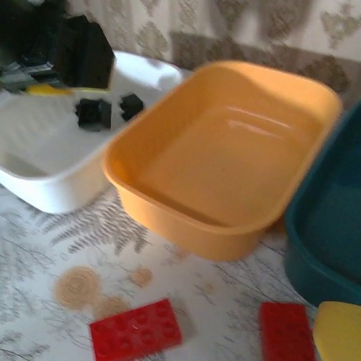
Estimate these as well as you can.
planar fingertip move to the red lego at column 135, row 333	11mm to the left and 117mm down
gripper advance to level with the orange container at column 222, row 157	288mm
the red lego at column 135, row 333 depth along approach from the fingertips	101mm
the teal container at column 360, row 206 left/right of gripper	right
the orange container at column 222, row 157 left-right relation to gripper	right
